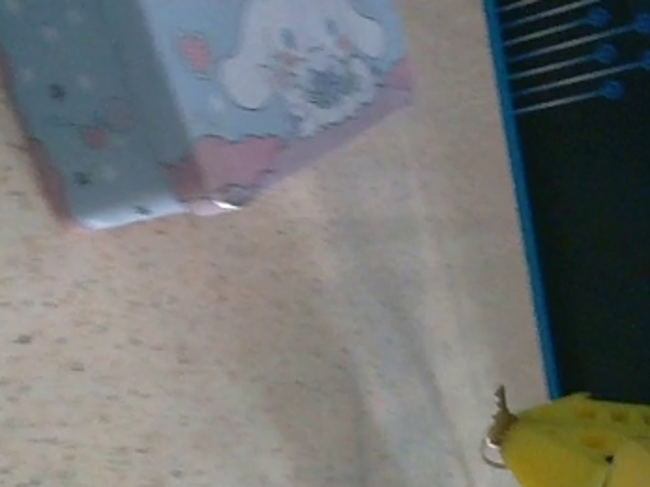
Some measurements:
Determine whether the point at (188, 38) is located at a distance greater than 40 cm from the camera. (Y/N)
N
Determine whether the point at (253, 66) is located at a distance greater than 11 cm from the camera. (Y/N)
Y
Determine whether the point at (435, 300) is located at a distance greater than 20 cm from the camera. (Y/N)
Y
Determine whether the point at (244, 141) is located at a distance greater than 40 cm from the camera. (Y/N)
N
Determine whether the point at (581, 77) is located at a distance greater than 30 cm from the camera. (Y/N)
Y
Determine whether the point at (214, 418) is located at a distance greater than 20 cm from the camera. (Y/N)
Y
